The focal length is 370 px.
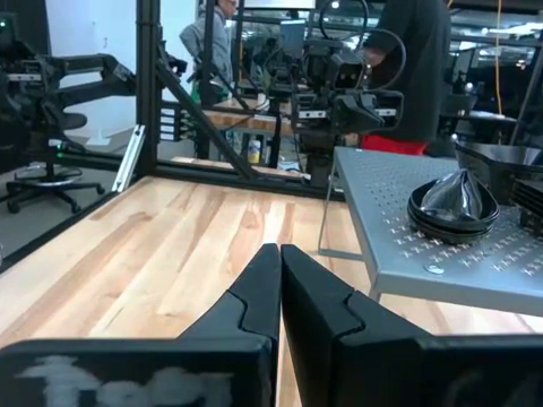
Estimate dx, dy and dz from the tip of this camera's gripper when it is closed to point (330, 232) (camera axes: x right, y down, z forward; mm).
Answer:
(90, 29, 492)

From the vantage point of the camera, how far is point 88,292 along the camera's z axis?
1.254 ft

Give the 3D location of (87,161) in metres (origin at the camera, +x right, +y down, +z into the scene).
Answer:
(-0.400, -0.092, 0.777)

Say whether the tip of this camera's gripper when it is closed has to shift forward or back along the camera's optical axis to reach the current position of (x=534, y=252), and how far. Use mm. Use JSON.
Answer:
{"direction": "forward", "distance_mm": 116}

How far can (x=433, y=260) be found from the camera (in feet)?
0.657

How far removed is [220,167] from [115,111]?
10.574 feet

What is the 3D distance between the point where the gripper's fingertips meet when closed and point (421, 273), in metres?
0.106

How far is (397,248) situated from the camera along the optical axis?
0.211m

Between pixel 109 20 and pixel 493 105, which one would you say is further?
pixel 493 105

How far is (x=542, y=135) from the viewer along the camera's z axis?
4251 millimetres

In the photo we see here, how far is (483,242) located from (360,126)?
33.7 cm

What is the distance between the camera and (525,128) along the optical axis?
4.278 metres

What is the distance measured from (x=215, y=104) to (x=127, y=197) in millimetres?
1392

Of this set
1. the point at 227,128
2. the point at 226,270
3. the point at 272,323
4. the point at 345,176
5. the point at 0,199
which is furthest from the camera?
the point at 0,199

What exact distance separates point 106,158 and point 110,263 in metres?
0.420

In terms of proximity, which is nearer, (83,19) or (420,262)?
(420,262)

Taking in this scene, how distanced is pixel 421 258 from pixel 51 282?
37.6cm

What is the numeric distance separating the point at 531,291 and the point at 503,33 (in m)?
4.993

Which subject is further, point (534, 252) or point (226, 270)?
point (226, 270)

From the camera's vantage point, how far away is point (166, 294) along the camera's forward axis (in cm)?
39.5

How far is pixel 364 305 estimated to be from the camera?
0.229 ft

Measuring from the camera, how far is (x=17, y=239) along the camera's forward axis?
2091 millimetres

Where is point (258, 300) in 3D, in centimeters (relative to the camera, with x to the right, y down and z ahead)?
(-0.3, 1.8, 7.0)

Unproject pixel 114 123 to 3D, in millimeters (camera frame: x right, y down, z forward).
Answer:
(-1574, -800, 3594)

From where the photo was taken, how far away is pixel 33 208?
2.506 m

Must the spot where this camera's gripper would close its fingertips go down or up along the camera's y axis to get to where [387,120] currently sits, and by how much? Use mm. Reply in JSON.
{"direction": "up", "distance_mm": 154}

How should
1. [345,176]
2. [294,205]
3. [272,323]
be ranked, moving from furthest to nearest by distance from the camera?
[294,205], [345,176], [272,323]
